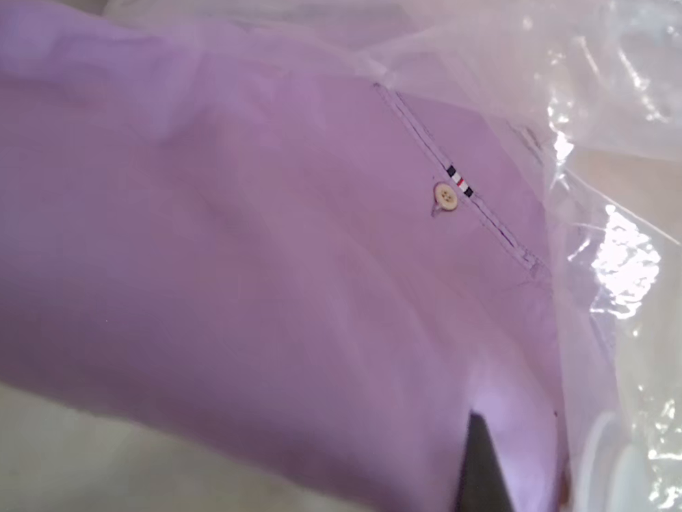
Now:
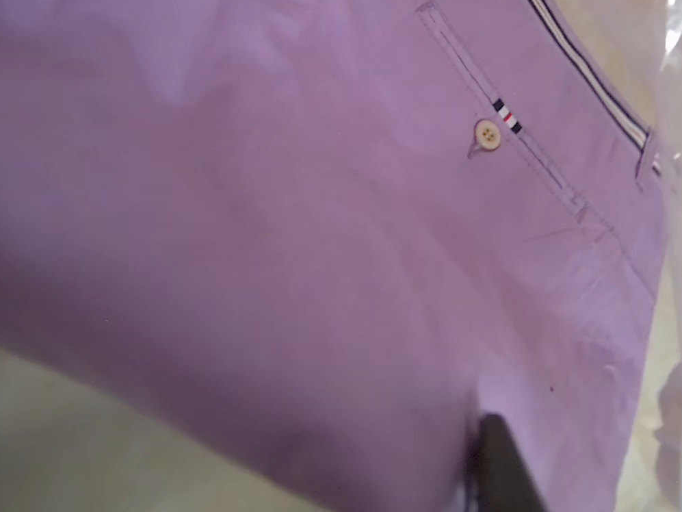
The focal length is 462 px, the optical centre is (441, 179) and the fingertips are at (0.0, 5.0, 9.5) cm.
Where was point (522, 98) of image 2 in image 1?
[470, 167]
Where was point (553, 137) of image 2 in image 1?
[500, 201]
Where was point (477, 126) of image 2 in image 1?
[435, 188]
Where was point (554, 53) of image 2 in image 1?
[493, 131]
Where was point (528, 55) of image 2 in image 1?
[469, 135]
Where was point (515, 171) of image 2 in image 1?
[472, 229]
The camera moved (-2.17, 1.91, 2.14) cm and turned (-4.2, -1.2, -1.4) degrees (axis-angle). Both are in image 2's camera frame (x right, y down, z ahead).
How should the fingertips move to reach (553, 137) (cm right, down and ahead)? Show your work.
In image 1: (500, 201)
Lens distortion: small
With the camera's turn undone = (500, 201) rotated by (4.2, 1.2, 1.4) degrees = (510, 169)
Shift in x = 510 - 553 = -43 px
Pixels from centre = 510 - 441 = 69 px
Depth = (focal length × move right - pixels from centre × move ahead) / shift = (462 × (-2.17) - 69 × 2.14) / (-43) = (-1002.54 - 147.66) / (-43) = -1150.2 / (-43) = 26.7 cm
Right of the camera = (x - centre x) × depth / focal length = (553 - 441) × 26.7 / 462 = 6.5 cm
Down from the camera = (y - centre y) × depth / focal length = (137 - 179) × 26.7 / 462 = -2.4 cm
From the fingertips = (right, down, depth) - fingertips = (6.5, -2.4, 26.7) - (0.0, 5.0, 9.5) = (6.5, -7.4, 17.2) cm
Would closing now pinch that exact spot? no
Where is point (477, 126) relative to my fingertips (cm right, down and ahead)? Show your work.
In image 1: (435, 188)
Lens distortion: small, but non-square pixels can throw off triangulation
Depth ≈ 23.5 cm
Right of the camera ≈ 1.8 cm
Down from the camera ≈ -2.5 cm
From the fingertips = (right, down, depth) - fingertips = (1.8, -2.5, 23.5) - (0.0, 5.0, 9.5) = (1.8, -7.5, 14.0) cm
Would closing now pinch that exact spot? no
